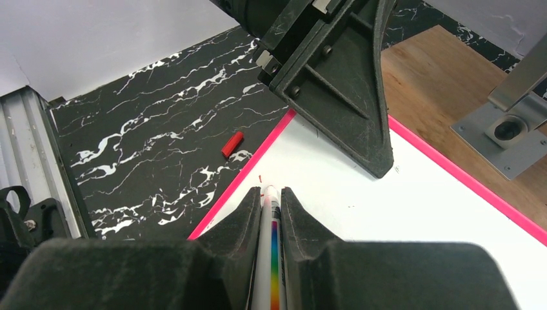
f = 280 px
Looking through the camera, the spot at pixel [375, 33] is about 15.2cm away.
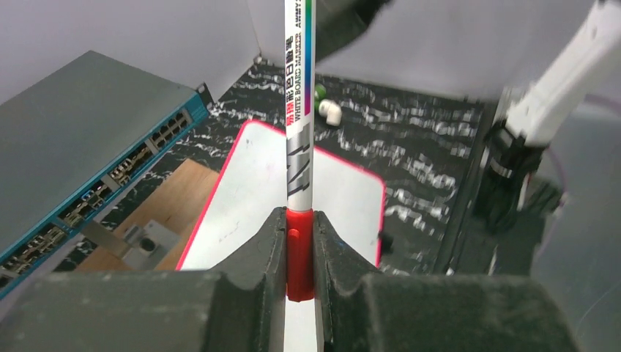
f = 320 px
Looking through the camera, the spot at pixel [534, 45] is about 66.9cm away.
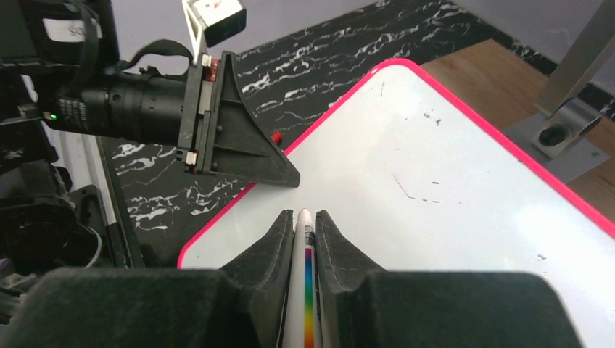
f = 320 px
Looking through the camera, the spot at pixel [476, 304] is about 3.2cm away.
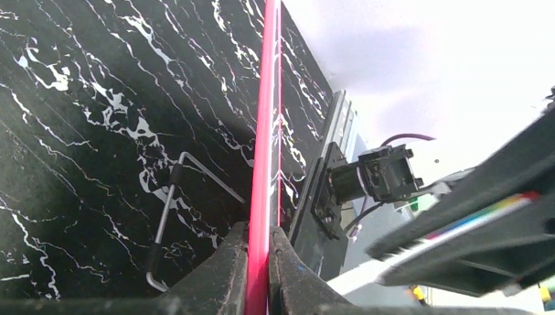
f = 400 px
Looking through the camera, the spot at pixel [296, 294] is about 8.0cm away.
